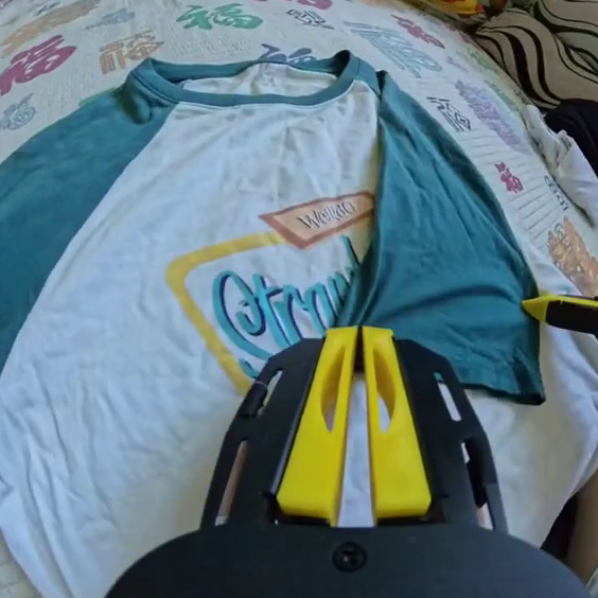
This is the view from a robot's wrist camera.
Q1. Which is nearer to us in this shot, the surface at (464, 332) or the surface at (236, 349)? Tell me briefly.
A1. The surface at (236, 349) is the nearer one.

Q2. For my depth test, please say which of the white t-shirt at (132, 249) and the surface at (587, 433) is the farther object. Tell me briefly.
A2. The surface at (587, 433) is deeper.

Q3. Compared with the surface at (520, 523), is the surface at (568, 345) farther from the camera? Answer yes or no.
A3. Yes.

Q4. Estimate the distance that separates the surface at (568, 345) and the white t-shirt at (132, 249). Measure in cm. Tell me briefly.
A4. They're about 41.7 centimeters apart.

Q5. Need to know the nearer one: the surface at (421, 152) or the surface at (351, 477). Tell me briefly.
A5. the surface at (351, 477)

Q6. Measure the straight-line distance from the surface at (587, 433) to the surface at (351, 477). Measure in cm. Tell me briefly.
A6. Around 30.1 centimeters, point to point.

